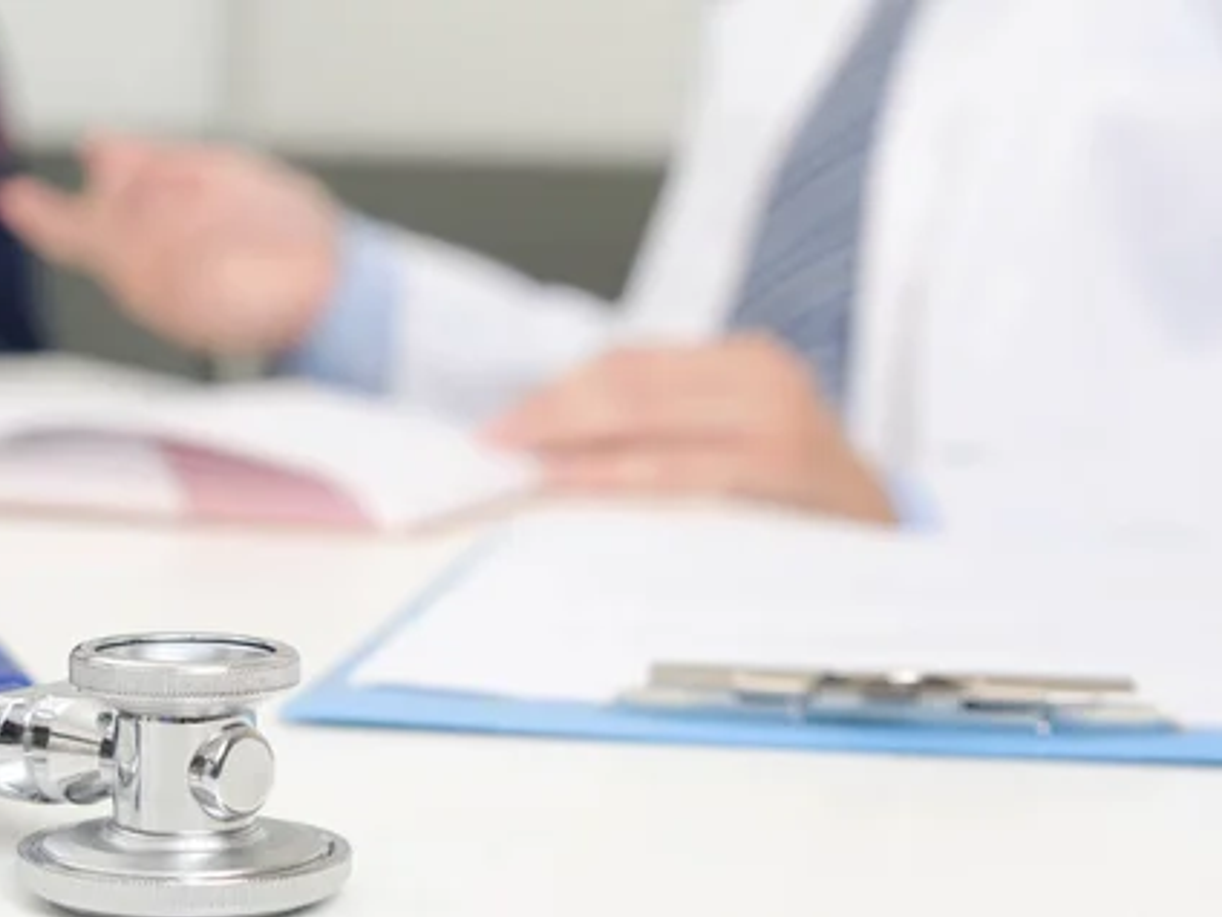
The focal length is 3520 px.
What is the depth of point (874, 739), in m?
0.605
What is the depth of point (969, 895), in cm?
54.0
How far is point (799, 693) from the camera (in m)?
0.612
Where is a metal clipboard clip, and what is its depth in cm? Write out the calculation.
Position in the image: (900, 699)
Endpoints: (623, 693), (1177, 728)
Size in the image = √((1177 - 623)² + (728 - 693)²) = 555 px
Actual size ≈ 9.6 cm
Depth = focal length × actual size / size in the image = 3520 × 9.6 / 555 = 60.9 cm
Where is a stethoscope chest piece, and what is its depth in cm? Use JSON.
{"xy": [171, 785], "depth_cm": 52.4}
